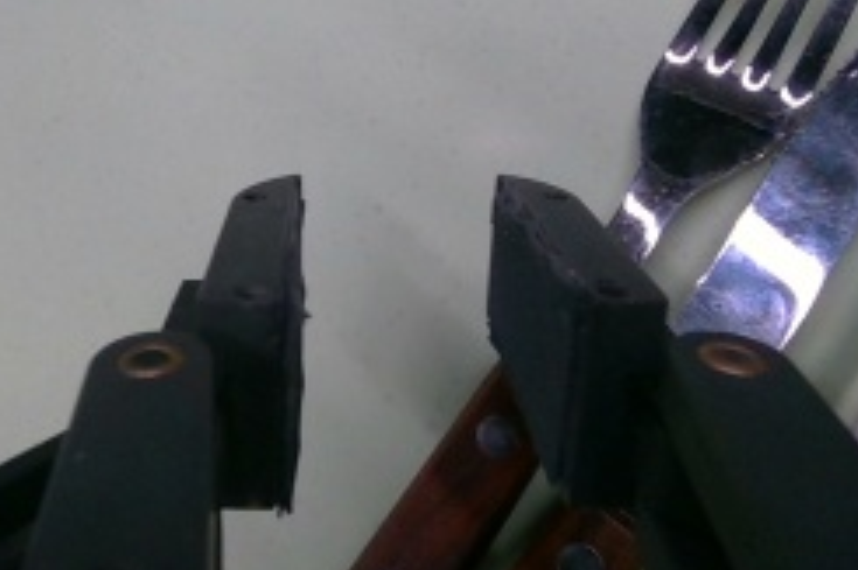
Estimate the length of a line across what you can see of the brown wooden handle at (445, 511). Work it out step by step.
Actual span: about 1.3 cm
Edge pixels: (411, 488), (488, 542)
Span in the image = sqrt((488 - 411)^2 + (542 - 488)^2) = 94 px
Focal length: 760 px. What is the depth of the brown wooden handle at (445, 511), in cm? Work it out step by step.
Depth = focal length * actual span / span in the image = 760 * 1.3 / 94 = 10.5 cm
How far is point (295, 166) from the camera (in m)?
0.15
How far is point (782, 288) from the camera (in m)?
0.11
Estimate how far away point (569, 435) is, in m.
0.07
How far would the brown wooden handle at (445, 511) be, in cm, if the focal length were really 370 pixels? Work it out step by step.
Depth = focal length * actual span / span in the image = 370 * 1.3 / 94 = 5.1 cm
